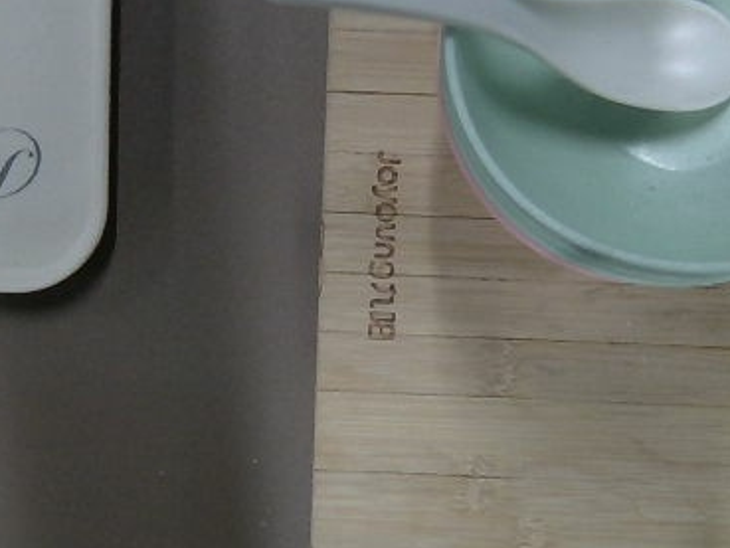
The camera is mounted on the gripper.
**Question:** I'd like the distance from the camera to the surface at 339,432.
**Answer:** 347 mm.

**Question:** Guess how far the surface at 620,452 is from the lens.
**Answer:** 348 mm.

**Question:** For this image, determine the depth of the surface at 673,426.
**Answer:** 348 mm.

